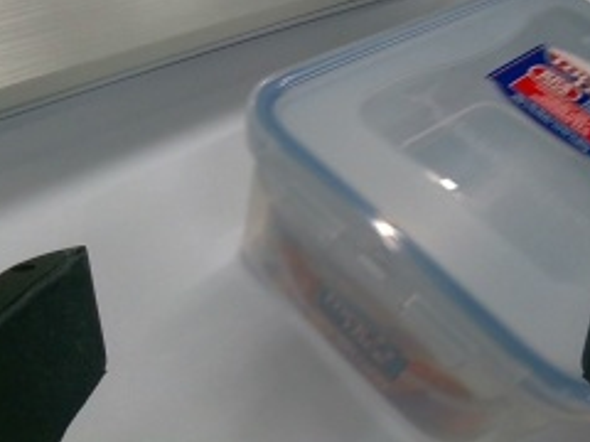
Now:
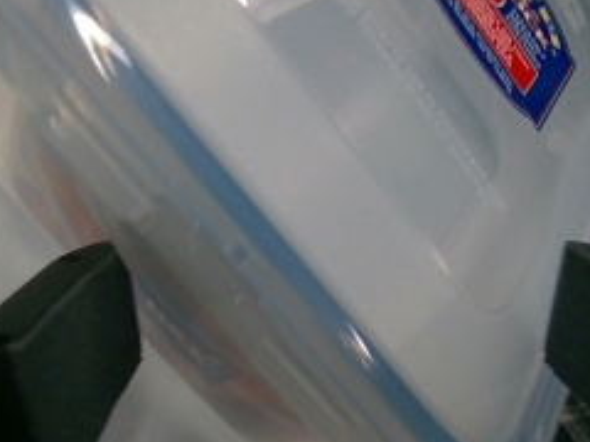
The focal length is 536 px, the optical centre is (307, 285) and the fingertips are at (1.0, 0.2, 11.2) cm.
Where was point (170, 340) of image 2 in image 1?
[361, 350]
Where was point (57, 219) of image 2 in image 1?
[289, 283]
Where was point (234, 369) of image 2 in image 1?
[405, 358]
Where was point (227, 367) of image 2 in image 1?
[399, 357]
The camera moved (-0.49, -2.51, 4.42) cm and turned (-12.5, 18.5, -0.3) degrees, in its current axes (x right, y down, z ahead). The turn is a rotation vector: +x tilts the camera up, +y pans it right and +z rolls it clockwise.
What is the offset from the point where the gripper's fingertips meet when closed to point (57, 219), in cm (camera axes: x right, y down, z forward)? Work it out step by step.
Match in image 1: (289, 283)
Lens distortion: small
With the camera's turn undone = (289, 283) rotated by (12.5, -18.5, 0.3) degrees = (104, 158)
Parallax in y = 158 - 219 = -61 px
Pixels from centre = 158 - 285 = -127 px
Depth = (focal length × move down - pixels from centre × move ahead) / parallax = (536 × (-2.51) - (-127) × 4.42) / (-61) = (-1345.36 - (-561.34)) / (-61) = -784.02 / (-61) = 12.9 cm
Right of the camera = (x - centre x) × depth / focal length = (57 - 307) × 12.9 / 536 = -6.0 cm
Down from the camera = (y - centre y) × depth / focal length = (219 - 285) × 12.9 / 536 = -1.6 cm
From the fingertips = (right, down, depth) - fingertips = (-6.0, -1.6, 12.9) - (1.0, 0.2, 11.2) = (-7.0, -1.8, 1.7) cm
Would closing now pinch that exact spot? no
